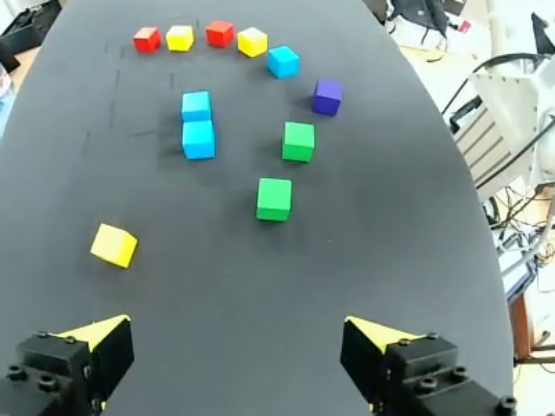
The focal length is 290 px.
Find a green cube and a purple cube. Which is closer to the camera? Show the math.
Green cube: pixel (273, 194), depth ≈ 26.4 cm
Purple cube: pixel (328, 90), depth ≈ 30.9 cm
Depths: 26.4 < 30.9
Closer to the camera: green cube
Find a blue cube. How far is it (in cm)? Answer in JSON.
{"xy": [283, 57], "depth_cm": 33.2}
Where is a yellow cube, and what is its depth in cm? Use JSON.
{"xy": [114, 246], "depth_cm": 25.1}
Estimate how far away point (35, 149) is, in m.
0.34
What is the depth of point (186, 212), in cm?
29.3
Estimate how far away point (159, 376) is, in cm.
23.5
